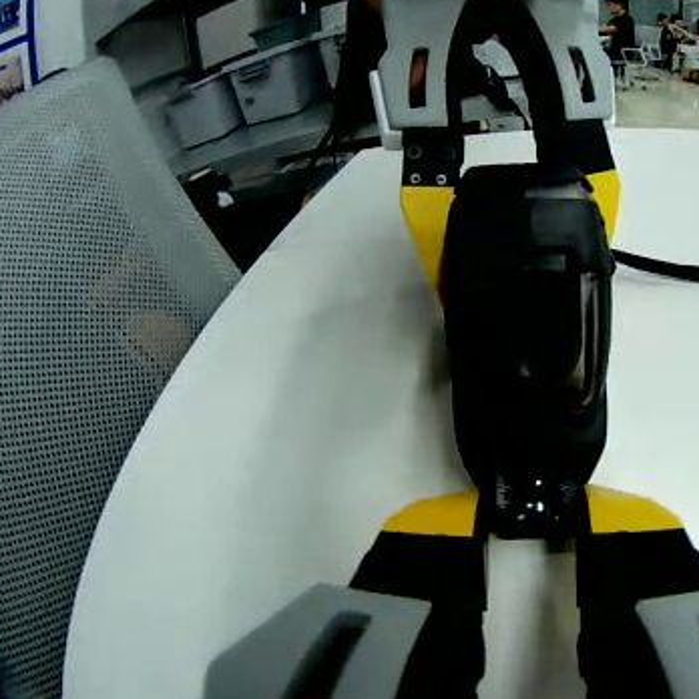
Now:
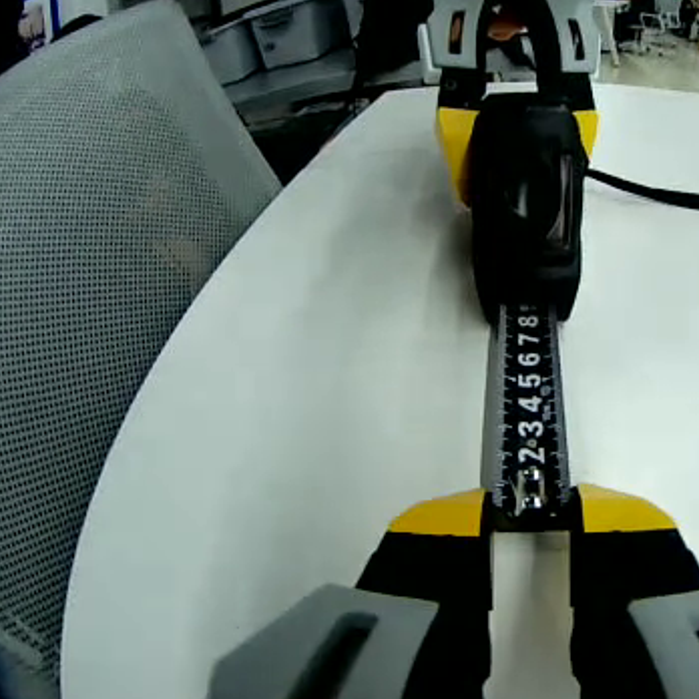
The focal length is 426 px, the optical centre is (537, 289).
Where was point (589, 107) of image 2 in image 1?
[605, 168]
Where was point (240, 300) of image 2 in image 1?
[191, 431]
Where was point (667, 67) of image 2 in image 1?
[651, 100]
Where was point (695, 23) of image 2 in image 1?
[677, 53]
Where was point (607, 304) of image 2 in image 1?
[643, 438]
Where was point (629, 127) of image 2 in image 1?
[636, 179]
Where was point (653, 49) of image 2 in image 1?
[637, 83]
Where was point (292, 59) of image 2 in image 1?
[273, 113]
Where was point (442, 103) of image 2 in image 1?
[407, 179]
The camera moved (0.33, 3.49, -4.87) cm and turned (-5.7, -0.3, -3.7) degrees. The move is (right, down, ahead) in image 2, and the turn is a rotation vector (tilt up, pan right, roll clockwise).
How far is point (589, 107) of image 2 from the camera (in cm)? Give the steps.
Same point in image 1: (605, 168)
Lens distortion: too large to triangulate
Depth ≈ 21.7 cm
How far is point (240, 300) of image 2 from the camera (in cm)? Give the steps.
Same point in image 1: (191, 431)
Lens distortion: too large to triangulate
Depth ≈ 19.4 cm
